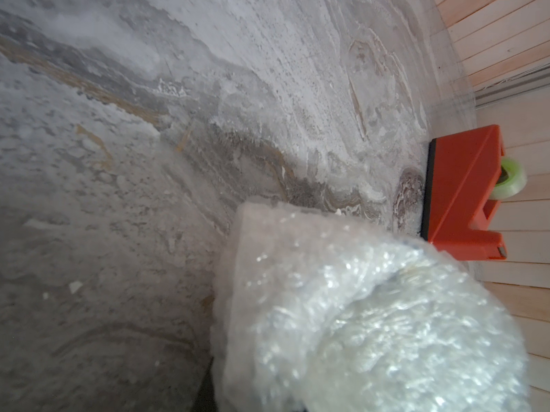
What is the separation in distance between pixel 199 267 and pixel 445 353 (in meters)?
0.100

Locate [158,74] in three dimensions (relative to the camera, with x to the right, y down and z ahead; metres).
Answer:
(-0.049, -0.052, 0.093)

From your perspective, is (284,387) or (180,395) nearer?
(284,387)

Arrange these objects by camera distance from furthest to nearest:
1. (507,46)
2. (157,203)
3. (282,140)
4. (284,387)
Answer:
(507,46) > (282,140) > (157,203) > (284,387)

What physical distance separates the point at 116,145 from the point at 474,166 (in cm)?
35.4

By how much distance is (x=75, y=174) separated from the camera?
0.071m

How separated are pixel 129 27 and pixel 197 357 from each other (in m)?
0.130

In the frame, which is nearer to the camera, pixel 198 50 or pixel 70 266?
pixel 70 266

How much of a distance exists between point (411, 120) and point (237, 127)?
0.870 ft

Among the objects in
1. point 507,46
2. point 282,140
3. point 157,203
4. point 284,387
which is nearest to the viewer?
point 284,387

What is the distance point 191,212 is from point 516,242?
30.63 inches

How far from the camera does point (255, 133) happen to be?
12.8cm

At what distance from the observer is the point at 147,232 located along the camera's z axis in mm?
86

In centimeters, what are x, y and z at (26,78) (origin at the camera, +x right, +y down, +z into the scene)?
(-7.7, -3.7, 6.4)

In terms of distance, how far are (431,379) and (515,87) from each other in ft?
2.620

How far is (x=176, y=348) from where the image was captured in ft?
0.296

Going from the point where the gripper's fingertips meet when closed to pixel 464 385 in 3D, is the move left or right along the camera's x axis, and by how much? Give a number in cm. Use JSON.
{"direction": "right", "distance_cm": 7.8}

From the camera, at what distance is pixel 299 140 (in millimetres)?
153

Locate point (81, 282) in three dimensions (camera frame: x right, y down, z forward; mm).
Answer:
(-65, 24, 70)

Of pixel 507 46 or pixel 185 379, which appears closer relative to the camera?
pixel 185 379

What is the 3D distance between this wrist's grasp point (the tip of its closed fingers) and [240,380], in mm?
35

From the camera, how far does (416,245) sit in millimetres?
103

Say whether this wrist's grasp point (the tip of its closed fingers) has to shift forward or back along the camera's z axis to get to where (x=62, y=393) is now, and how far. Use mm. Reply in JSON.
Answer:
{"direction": "back", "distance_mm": 29}

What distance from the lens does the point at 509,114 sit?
0.627 metres

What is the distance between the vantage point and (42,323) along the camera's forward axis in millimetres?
63

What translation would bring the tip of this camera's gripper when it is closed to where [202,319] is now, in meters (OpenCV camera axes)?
(-0.022, -0.005, 0.005)

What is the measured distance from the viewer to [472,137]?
0.996ft
